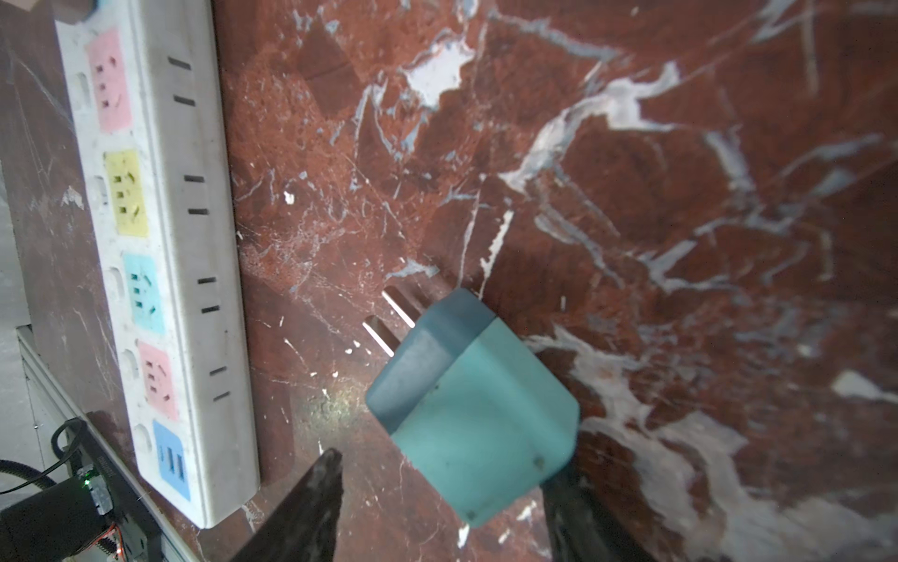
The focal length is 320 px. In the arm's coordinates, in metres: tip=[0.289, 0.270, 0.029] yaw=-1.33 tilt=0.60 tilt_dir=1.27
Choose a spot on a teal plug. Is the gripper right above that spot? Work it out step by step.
Teal plug: at (472, 406)
Where the gripper would land: (433, 464)
Error right in the image ≈ 0.014 m
Error up in the image ≈ 0.024 m
Image right, in the arm's axes = (cos(yaw), sin(yaw)) = (cos(-1.33), sin(-1.33)) = (0.238, -0.971)
Image up, in the arm's axes = (-sin(yaw), cos(yaw)) = (0.971, 0.238)
Move = error right × image right + error up × image up = 0.014 × (0.238, -0.971) + 0.024 × (0.971, 0.238) = (0.027, -0.008) m
Goal = tip + move = (0.289, 0.270) + (0.027, -0.008) = (0.316, 0.262) m
Distance to move = √(0.027² + (-0.008)²) = 0.028 m
Lined up (within 0.02 m)? 0.028 ≥ 0.02, so no
